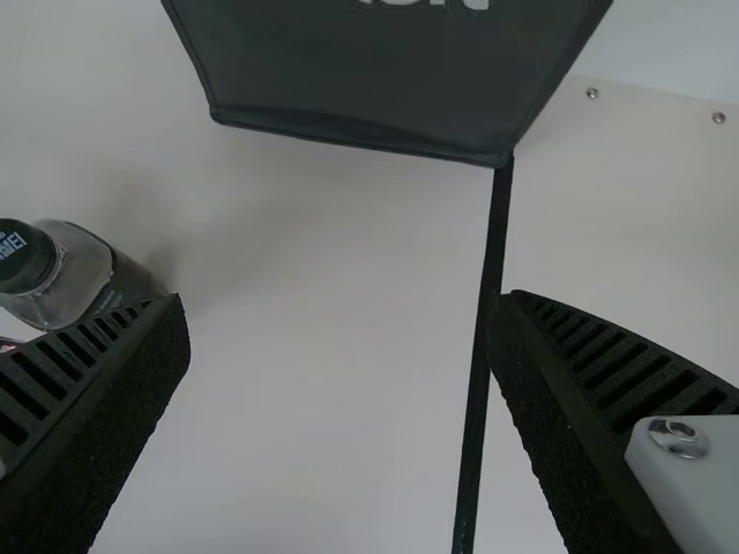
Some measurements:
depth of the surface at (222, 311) 15.8 inches
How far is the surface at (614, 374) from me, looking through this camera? 3.2 inches
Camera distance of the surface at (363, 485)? 14.6 inches
